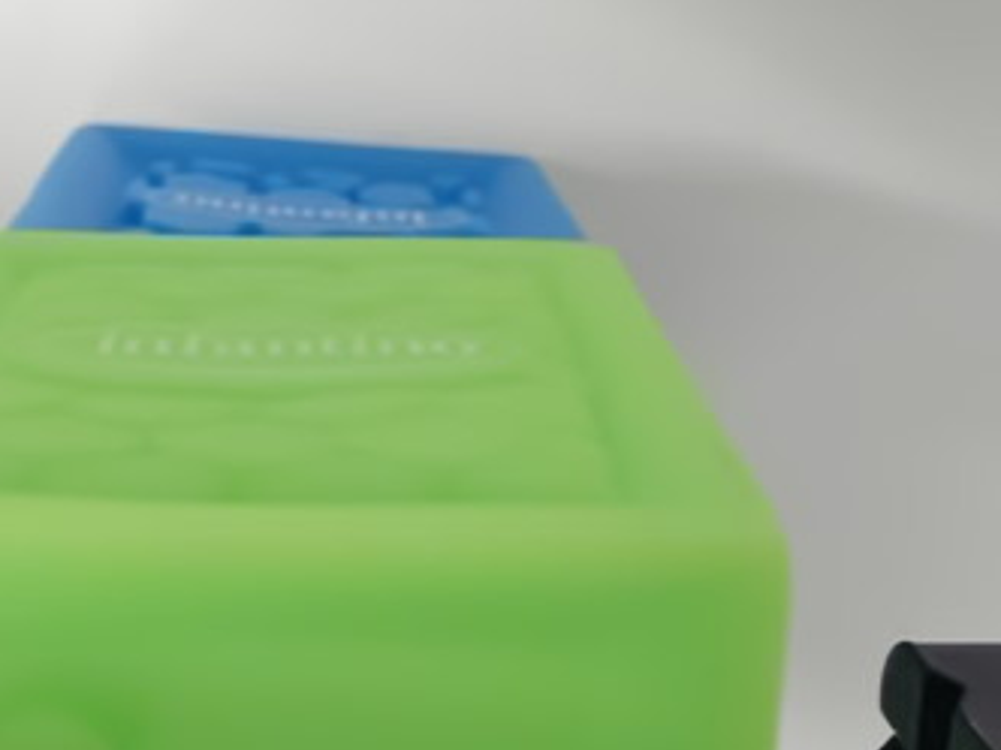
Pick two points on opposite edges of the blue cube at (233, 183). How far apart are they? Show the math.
Physical span ~ 5.4 cm
Endpoints: (43, 175), (558, 199)
Span in pixels = sqrt((558 - 43)**2 + (199 - 175)**2) = 516 px
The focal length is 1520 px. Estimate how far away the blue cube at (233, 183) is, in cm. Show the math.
Distance from the camera = focal length * physical span / span in pixels = 1520 * 5.4 / 516 = 15.9 cm
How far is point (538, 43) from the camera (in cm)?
17.2
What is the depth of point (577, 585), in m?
0.078
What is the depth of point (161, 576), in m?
0.078
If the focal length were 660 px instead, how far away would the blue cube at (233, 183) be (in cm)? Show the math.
Distance from the camera = focal length * physical span / span in pixels = 660 * 5.4 / 516 = 6.9 cm
